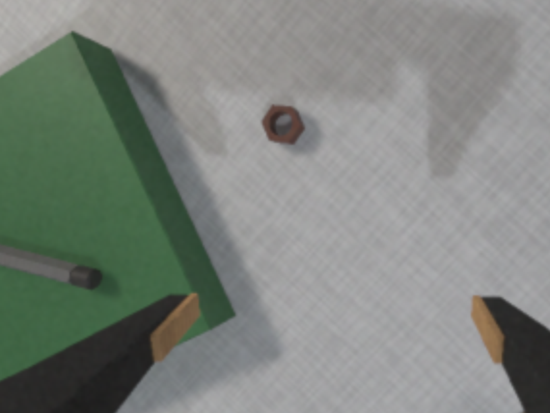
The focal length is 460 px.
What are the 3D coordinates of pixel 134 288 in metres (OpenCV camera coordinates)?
(-0.059, 0.037, 0.217)

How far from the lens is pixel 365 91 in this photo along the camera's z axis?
0.206 meters

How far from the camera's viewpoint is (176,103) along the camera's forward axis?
238mm

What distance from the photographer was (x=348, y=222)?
20.9 centimetres

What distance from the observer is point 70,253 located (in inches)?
8.95

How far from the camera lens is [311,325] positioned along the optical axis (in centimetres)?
21.5

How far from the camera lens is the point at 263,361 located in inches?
8.81

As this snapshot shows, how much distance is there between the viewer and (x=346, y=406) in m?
0.209

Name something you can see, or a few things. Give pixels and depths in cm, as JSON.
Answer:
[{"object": "nut", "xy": [273, 120], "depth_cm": 21.7}, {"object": "pencil", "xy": [14, 259], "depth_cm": 22.6}, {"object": "box", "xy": [47, 195], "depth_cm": 23.1}]

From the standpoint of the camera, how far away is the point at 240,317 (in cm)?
22.8
